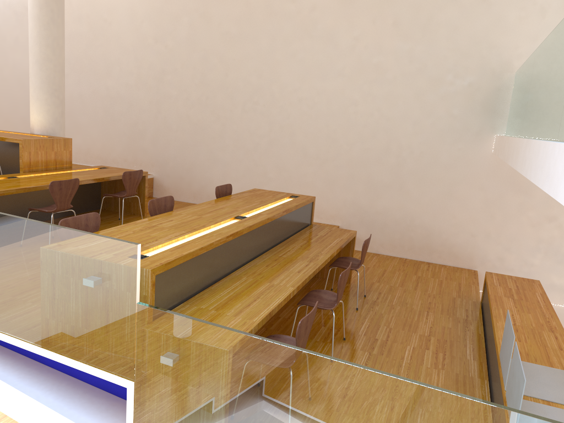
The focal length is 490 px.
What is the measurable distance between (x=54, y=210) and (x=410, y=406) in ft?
13.0

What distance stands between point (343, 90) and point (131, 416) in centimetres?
517

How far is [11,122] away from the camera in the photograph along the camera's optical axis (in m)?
8.85

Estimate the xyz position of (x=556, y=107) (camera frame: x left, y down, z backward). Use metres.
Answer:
(-1.62, -0.62, -2.89)

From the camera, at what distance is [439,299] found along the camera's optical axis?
524 centimetres

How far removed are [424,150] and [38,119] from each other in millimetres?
5088

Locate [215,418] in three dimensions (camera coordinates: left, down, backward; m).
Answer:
(0.33, 1.04, -2.45)

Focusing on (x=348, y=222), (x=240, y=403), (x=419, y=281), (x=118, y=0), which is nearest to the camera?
(x=240, y=403)

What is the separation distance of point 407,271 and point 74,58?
6.36 meters

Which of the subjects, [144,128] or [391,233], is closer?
[391,233]

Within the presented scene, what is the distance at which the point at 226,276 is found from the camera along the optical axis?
3575mm

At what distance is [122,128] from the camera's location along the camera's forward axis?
8042 millimetres

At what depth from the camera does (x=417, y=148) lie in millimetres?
6480

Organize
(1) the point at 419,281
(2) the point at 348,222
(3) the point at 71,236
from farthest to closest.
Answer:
(2) the point at 348,222
(1) the point at 419,281
(3) the point at 71,236

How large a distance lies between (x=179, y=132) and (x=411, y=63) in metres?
3.61

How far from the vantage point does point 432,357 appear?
389 centimetres

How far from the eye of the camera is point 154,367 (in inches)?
101

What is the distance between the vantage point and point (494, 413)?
1.88m

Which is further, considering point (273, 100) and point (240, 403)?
point (273, 100)

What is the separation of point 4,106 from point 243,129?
4.76 metres

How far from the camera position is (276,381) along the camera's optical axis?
2269mm

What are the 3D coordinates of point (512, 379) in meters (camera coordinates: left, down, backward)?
(-1.24, 0.90, -2.62)

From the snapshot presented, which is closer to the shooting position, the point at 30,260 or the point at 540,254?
the point at 30,260
